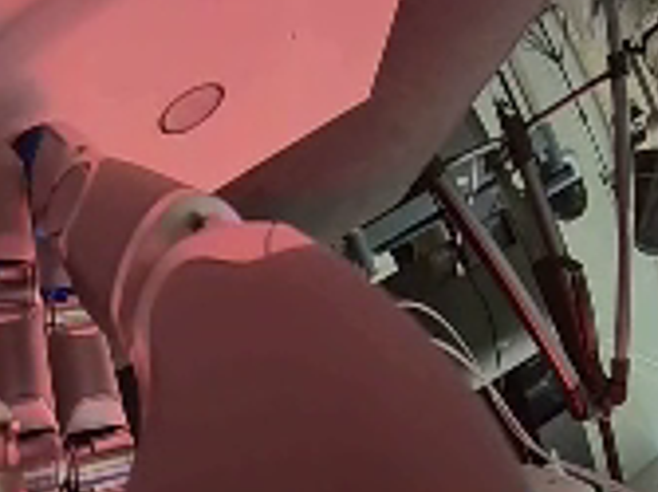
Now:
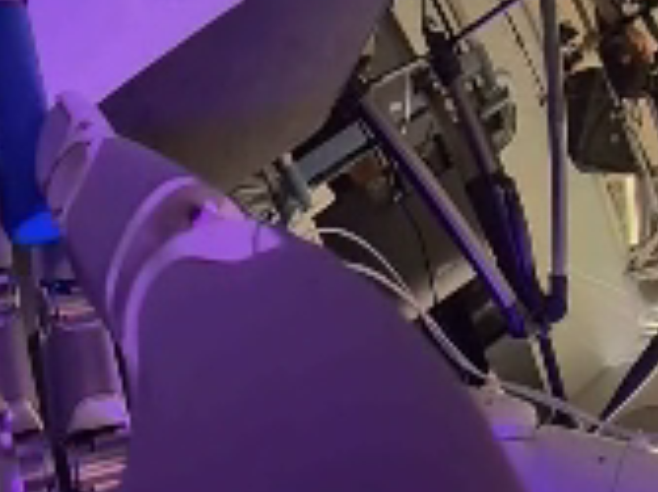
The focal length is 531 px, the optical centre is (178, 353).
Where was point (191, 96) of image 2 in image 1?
[303, 176]
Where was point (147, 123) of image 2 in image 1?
[258, 197]
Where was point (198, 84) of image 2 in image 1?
[312, 166]
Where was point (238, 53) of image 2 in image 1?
[349, 140]
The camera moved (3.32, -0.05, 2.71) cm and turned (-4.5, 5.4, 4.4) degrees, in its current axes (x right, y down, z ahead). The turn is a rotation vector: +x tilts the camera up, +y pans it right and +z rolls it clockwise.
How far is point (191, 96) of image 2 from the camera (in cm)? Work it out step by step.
Same point in image 1: (303, 176)
Lens distortion: too large to triangulate
Depth by eye ≈ 29.3 cm
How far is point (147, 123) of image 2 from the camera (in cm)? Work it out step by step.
Same point in image 1: (258, 197)
Lens distortion: too large to triangulate
Depth by eye ≈ 29.2 cm
